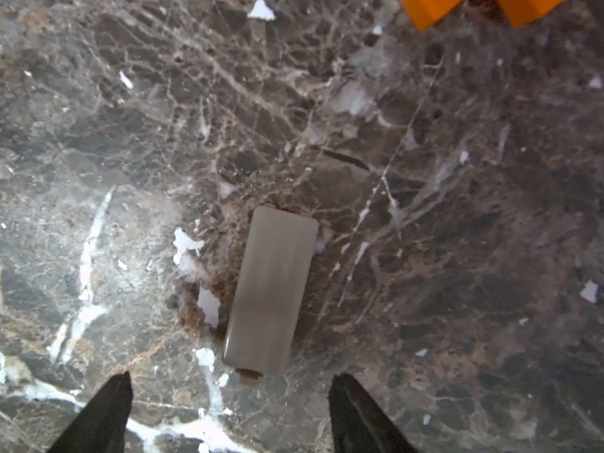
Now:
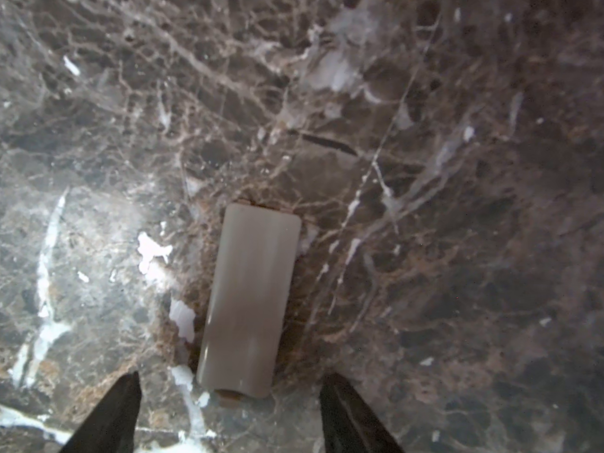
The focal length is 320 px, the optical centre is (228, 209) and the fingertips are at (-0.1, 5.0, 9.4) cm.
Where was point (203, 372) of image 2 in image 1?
[227, 354]
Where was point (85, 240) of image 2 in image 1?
[127, 233]
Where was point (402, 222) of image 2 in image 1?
[405, 229]
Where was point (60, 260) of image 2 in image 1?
[102, 249]
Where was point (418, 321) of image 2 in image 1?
[415, 316]
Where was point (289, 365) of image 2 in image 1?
[301, 351]
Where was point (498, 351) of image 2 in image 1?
[482, 345]
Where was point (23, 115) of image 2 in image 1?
[80, 120]
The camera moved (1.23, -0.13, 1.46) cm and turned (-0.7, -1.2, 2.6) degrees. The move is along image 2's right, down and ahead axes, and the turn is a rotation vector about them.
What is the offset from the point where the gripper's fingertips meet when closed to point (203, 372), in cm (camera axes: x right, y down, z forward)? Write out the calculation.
In image 1: (227, 354)
Lens distortion: small
With the camera's turn undone = (227, 354) rotated by (0.7, 1.2, -2.6) degrees = (240, 349)
Shift in x = 240 - 203 = 37 px
Pixels from centre = 240 - 228 = 12 px
Depth = (focal length * move right - pixels from centre * move ahead) / shift = (320 * 1.23 - 12 * 1.46) / 37 = (393.6 - 17.52) / 37 = 376.08 / 37 = 10.2 cm
Right of the camera ≈ -0.8 cm
Down from the camera ≈ 4.9 cm
Offset = (right, down, depth) - fingertips = (-0.8, 4.9, 10.2) - (-0.1, 5.0, 9.4) = (-0.7, -0.1, 0.8) cm
Between the fingers? maybe
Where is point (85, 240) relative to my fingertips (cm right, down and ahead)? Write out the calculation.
In image 1: (127, 233)
Lens distortion: small
With the camera's turn undone = (127, 233) rotated by (0.7, 1.2, -2.6) degrees = (136, 233)
Shift in x = 136 - 85 = 51 px
Pixels from centre = 136 - 228 = -92 px
Depth = (focal length * move right - pixels from centre * move ahead) / shift = (320 * 1.23 - (-92) * 1.46) / 51 = (393.6 - (-134.32)) / 51 = 527.92 / 51 = 10.4 cm
Right of the camera = (x - centre x) * depth / focal length = (85 - 228) * 10.4 / 320 = -4.6 cm
Down from the camera = (y - centre y) * depth / focal length = (240 - 209) * 10.4 / 320 = 1.0 cm
Offset = (right, down, depth) - fingertips = (-4.6, 1.0, 10.4) - (-0.1, 5.0, 9.4) = (-4.5, -4.0, 1.0) cm
Between the fingers? no
